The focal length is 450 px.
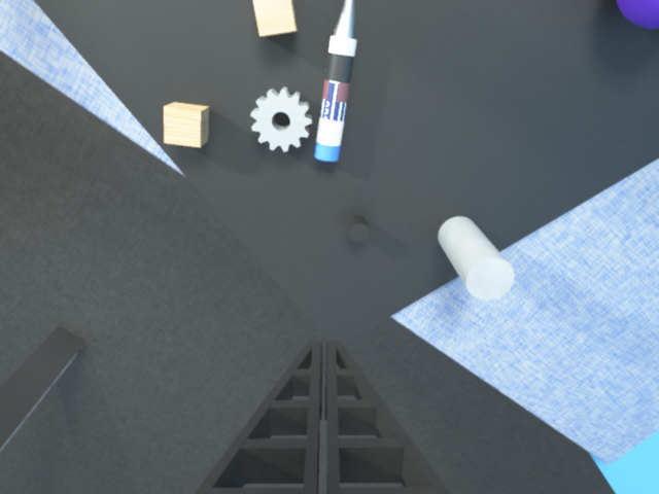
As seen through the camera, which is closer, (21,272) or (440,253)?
(440,253)

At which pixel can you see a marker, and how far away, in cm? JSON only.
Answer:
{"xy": [337, 84], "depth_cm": 32.7}

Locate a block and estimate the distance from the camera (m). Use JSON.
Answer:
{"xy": [185, 125], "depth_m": 0.329}

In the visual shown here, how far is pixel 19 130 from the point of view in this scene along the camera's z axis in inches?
46.90

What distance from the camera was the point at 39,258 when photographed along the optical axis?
134.3cm

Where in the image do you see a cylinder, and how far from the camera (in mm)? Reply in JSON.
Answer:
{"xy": [476, 259], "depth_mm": 319}

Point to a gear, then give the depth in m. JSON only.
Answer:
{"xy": [270, 122], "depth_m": 0.335}

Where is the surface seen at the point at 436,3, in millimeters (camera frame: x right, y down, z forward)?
(76, -175, 324)

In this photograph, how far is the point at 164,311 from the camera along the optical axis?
4.675 ft

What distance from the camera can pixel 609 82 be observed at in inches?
13.70

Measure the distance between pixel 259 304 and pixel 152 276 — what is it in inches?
13.17

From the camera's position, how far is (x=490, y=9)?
326 millimetres

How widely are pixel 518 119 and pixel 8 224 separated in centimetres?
142.6

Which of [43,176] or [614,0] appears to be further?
[43,176]

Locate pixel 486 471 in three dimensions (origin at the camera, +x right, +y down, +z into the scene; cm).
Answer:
(60.6, 86.9, 174.4)

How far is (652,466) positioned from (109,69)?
0.646m

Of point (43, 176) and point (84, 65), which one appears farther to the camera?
point (43, 176)

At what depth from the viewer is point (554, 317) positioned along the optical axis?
0.437 m

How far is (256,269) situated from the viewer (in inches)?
53.96

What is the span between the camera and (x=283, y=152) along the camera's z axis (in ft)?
1.198

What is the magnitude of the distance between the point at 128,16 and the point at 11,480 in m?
2.042
